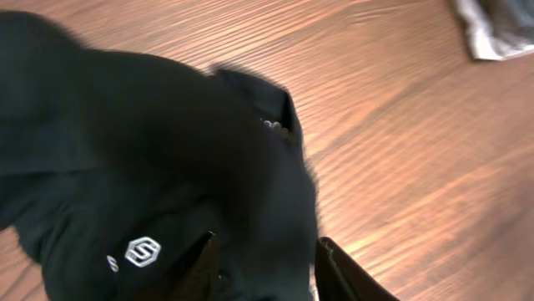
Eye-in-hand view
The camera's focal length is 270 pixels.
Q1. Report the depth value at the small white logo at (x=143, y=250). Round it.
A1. 8 inches

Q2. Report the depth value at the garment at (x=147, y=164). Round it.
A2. 9 inches

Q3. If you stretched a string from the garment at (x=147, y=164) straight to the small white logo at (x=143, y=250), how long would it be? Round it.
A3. 3 inches

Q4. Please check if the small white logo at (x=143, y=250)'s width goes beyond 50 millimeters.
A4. No

